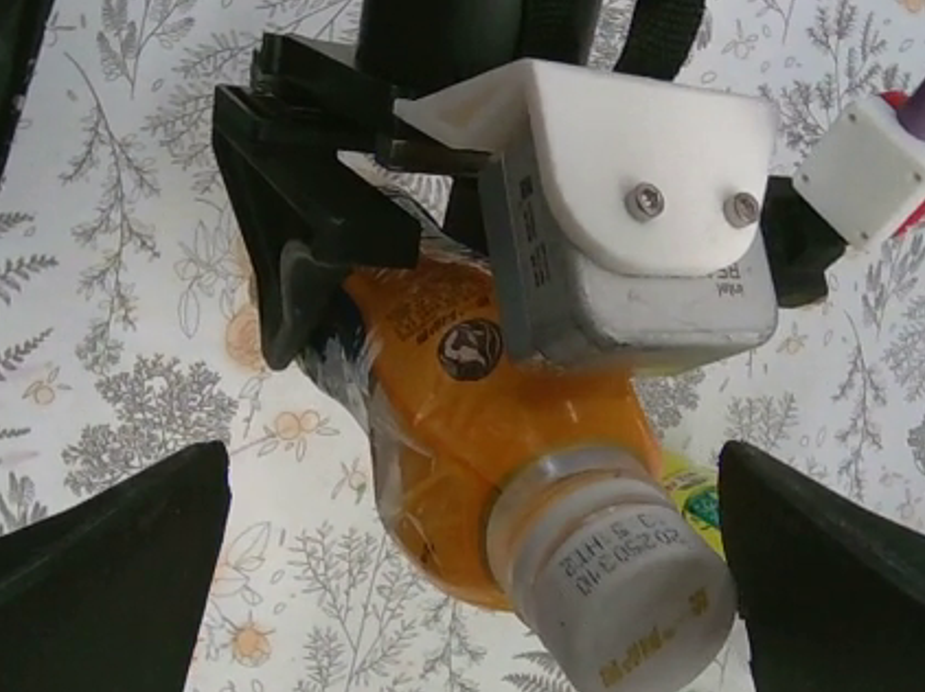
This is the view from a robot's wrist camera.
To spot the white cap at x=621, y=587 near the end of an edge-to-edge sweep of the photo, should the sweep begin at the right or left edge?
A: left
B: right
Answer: A
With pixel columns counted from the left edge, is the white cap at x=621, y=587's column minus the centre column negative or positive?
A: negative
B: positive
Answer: B
